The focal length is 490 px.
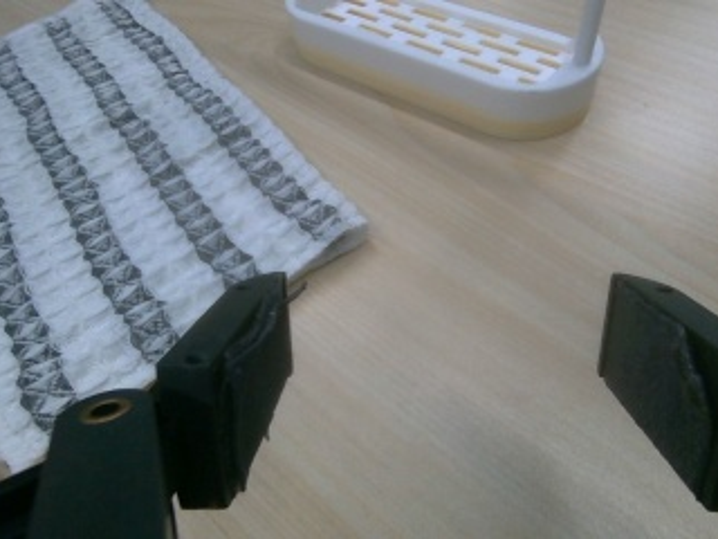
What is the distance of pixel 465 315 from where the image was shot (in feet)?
0.526

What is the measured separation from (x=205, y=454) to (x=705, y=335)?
74 mm

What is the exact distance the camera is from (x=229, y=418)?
0.229ft

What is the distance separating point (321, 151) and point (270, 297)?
141mm

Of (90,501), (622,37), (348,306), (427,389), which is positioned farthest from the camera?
(622,37)

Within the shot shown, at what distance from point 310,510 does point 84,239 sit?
136mm

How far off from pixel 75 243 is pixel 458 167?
0.154 metres

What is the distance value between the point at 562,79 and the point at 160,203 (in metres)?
0.168

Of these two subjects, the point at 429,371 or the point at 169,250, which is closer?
the point at 429,371

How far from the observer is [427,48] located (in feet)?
0.778

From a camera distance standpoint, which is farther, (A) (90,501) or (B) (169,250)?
(B) (169,250)

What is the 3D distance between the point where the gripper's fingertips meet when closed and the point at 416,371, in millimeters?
47

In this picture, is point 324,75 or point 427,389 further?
point 324,75

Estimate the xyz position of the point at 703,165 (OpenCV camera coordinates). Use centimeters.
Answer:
(13.8, -4.2, 18.4)

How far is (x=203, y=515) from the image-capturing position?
135mm

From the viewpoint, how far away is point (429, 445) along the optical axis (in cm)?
13.7

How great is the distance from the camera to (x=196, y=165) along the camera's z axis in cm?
21.5

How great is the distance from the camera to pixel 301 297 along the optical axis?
17.4cm

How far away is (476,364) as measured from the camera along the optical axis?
149mm

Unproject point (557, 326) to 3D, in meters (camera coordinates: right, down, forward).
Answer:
(0.064, 0.019, 0.153)

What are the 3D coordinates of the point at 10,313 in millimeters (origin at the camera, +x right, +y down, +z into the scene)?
(-122, 15, 181)

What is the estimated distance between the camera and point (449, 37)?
0.240m

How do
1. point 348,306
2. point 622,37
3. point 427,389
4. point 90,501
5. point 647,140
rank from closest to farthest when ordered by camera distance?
point 90,501 → point 427,389 → point 348,306 → point 647,140 → point 622,37

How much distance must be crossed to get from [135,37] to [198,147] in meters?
0.126

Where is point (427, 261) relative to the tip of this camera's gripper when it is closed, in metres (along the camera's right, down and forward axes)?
(0.006, -0.009, 0.064)

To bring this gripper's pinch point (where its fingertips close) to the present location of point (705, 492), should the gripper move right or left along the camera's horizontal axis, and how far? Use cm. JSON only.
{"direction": "right", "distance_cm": 3.2}

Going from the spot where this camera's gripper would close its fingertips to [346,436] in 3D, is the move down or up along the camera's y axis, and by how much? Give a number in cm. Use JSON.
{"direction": "down", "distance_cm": 4.2}
